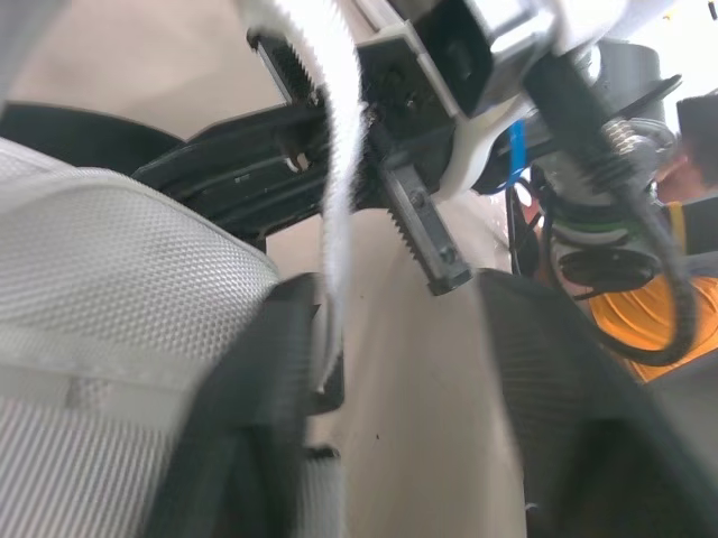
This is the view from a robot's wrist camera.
The distance from the camera to the point at column 601, row 183 is 0.108 m.
Comparing the point at column 152, row 276 and the point at column 424, row 513, the more distant object is the point at column 424, row 513.
When the point at column 235, row 229 and the point at column 136, row 104 are compared by camera distance, the farther is the point at column 136, row 104.
Along the camera's viewing axis, the point at column 145, row 191 is 0.096 m out.
